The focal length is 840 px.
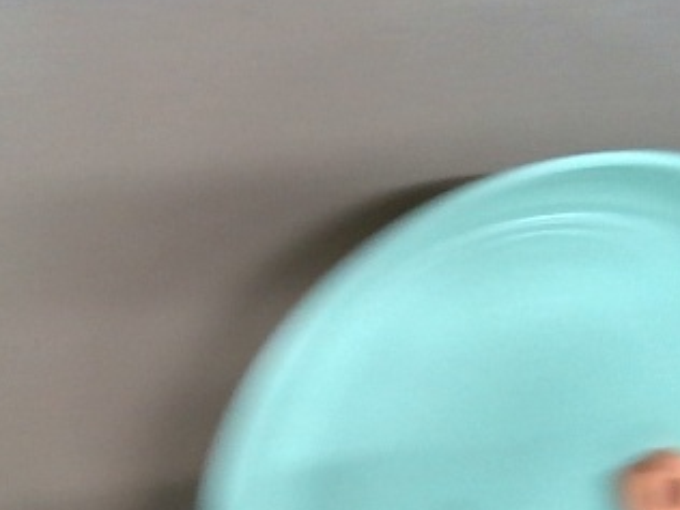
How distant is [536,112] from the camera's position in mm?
231

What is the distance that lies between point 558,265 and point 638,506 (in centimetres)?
7.9

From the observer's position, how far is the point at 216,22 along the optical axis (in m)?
0.20

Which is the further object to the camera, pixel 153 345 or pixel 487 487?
pixel 487 487

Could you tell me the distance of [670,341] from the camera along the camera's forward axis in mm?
245

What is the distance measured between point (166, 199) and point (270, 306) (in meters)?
0.04

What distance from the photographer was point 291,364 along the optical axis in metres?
0.20

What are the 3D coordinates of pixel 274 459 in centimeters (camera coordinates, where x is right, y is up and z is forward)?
(-1.7, -5.4, 21.5)

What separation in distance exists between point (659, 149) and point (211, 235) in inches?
4.87

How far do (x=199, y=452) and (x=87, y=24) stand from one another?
11.2 centimetres

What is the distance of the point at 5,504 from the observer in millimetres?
208

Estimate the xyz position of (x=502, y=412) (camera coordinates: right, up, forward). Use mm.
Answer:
(45, -44, 237)

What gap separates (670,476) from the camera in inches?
9.88

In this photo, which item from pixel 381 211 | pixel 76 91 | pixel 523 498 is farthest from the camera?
pixel 523 498

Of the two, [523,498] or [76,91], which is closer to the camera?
[76,91]

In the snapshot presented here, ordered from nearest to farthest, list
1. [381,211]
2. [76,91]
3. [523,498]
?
1. [76,91]
2. [381,211]
3. [523,498]

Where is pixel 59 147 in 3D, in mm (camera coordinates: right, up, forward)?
(-68, 26, 199)

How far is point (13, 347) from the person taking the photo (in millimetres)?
203

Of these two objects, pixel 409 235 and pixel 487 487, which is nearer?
pixel 409 235

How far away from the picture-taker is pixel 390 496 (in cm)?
23.2

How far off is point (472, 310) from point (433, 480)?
0.05m

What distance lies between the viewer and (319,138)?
216 millimetres

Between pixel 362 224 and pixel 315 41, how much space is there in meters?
0.05
